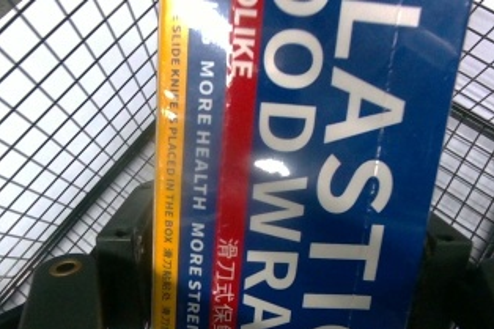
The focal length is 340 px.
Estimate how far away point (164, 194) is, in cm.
5.2
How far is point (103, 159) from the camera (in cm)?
19.8
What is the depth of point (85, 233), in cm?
19.9
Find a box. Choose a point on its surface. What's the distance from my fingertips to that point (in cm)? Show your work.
Where the fingertips would meet: at (257, 208), depth ≈ 11.2 cm
Box: at (305, 84), depth ≈ 4.8 cm
Ahead = object depth − fingertip depth = 4.8 − 11.2 = -6.4 cm
Right of the fingertips ≈ 0.2 cm
Down from the fingertips ≈ -2.1 cm
Distance = √(ahead² + right² + down²) = √((-6.4)² + 0.2² + (-2.1)²) = 6.7 cm
